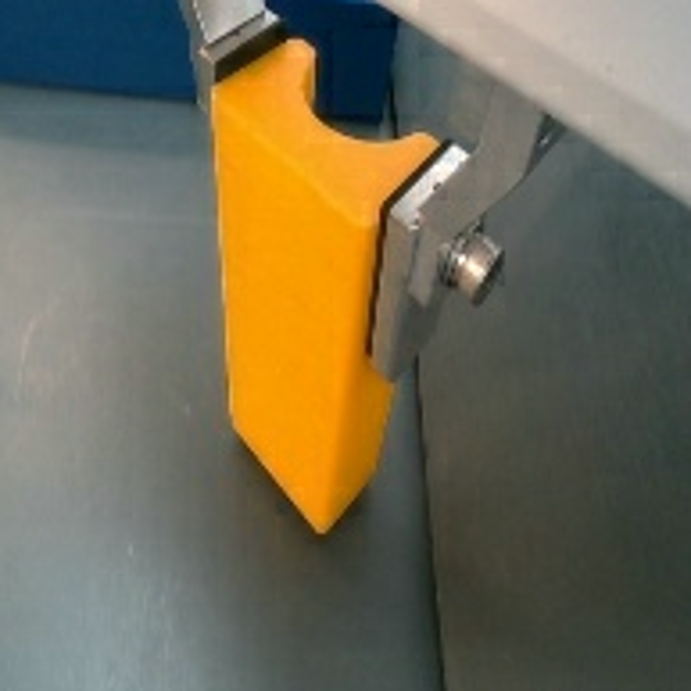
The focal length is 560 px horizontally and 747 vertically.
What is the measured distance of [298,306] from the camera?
0.448ft

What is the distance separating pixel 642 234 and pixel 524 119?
10.3 cm

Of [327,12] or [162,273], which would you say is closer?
[162,273]

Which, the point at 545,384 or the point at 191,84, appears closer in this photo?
the point at 545,384

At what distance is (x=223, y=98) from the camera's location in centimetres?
12.6

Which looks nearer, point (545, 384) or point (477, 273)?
point (477, 273)

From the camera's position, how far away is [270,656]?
17.1cm

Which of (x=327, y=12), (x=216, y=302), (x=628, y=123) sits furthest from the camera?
(x=327, y=12)

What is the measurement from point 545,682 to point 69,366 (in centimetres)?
18.0

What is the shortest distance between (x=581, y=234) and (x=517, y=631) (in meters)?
0.098

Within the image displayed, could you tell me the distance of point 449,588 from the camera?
0.178 metres

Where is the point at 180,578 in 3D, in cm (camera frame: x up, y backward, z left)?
(-5.7, -17.7, 5.4)

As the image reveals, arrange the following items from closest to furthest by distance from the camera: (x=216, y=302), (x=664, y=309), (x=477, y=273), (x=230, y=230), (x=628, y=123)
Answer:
1. (x=628, y=123)
2. (x=477, y=273)
3. (x=230, y=230)
4. (x=664, y=309)
5. (x=216, y=302)

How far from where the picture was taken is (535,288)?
0.197 metres

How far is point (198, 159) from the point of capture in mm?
270

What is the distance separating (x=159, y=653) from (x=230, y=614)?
24 millimetres

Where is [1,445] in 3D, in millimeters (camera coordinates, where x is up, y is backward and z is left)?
(-27, -188, 123)

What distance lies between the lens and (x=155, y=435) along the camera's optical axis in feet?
0.655

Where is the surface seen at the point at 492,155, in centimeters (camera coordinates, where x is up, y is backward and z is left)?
(2.4, -9.9, -2.5)

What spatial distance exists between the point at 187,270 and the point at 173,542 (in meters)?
0.093

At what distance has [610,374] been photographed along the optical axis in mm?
168

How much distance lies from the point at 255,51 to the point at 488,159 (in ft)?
0.211

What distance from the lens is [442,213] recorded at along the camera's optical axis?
0.351 ft
